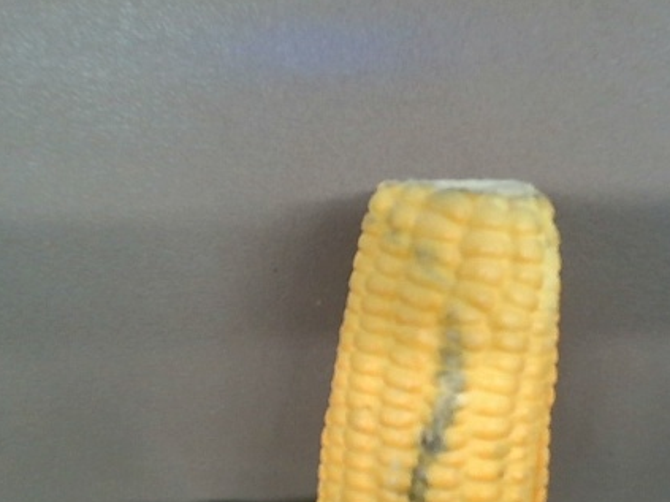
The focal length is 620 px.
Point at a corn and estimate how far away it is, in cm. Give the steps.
Position in the image: (436, 434)
Endpoints: (323, 433), (547, 451)
Size in pixels = √((547 - 323)² + (451 - 433)²) = 225 px
Real size ≈ 4.3 cm
Depth = focal length · real size / size in pixels = 620 · 4.3 / 225 = 11.8 cm
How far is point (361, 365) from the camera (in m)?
0.110
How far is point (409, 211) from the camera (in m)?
0.108
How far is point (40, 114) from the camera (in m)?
0.133
